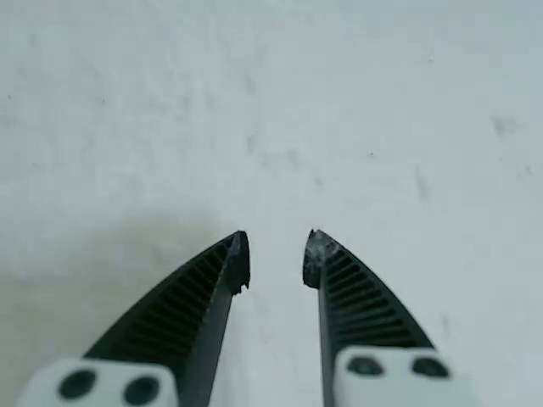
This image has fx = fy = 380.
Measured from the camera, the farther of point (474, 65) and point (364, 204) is point (474, 65).
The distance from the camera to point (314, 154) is 0.196 m.
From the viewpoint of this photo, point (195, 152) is 0.179 m away.
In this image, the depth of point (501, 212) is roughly 0.224 m.
